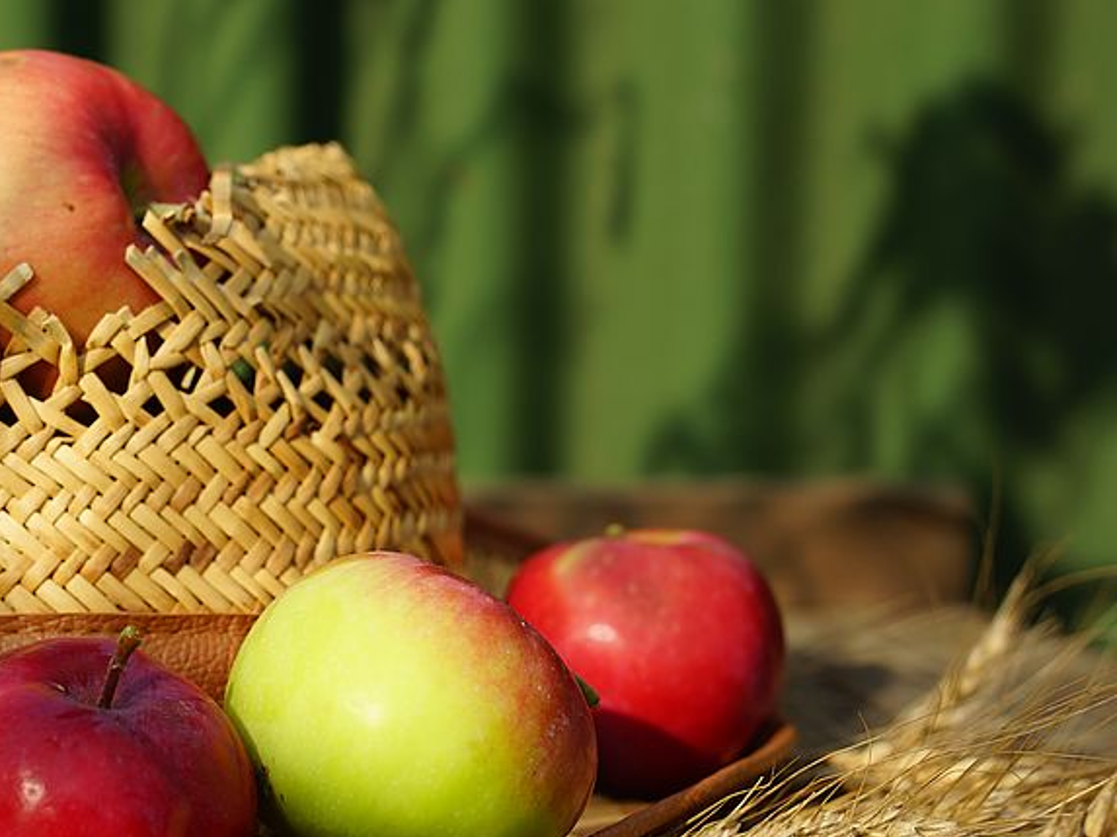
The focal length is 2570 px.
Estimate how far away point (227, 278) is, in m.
0.53
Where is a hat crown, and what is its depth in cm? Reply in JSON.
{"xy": [49, 418], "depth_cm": 50.1}
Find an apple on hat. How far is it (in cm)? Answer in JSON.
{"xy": [26, 182], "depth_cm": 51.3}
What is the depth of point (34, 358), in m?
0.50
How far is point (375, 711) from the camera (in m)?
0.48
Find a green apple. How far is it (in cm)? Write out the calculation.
Position in the image: (412, 722)
Endpoints: (252, 629), (576, 820)
Size in the image = √((576 − 252)² + (820 − 629)²) = 376 px
Real size ≈ 7.1 cm
Distance from the camera = focal length × real size ÷ size in the image = 2570 × 7.1 ÷ 376 = 48.5 cm
